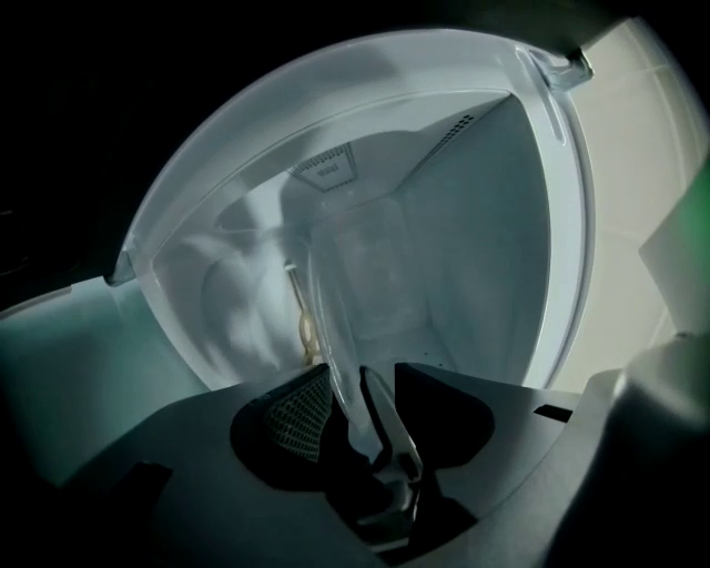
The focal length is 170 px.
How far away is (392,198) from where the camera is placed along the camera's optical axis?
0.864ft

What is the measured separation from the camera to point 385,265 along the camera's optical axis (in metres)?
0.310

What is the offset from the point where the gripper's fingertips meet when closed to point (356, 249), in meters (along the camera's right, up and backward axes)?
(-0.012, 0.115, -0.194)

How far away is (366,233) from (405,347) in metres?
0.233

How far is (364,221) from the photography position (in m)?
0.284

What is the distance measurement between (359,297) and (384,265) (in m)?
0.082

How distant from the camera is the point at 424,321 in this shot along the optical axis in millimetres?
336

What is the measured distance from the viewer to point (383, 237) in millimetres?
292

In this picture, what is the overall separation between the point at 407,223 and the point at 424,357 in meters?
0.239

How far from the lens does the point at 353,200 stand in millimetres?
245

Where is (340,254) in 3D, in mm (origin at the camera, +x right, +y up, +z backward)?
(-35, 52, -308)

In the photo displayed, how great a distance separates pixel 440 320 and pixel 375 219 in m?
0.211

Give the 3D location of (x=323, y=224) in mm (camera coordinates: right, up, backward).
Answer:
(-63, 103, -286)

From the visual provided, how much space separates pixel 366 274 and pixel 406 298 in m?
0.095

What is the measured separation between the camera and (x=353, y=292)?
33.3cm

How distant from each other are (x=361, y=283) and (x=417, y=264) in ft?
0.373

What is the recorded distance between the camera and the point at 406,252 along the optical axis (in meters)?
0.295

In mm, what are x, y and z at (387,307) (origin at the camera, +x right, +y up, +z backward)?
(60, -53, -343)

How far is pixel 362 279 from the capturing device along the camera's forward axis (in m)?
0.324
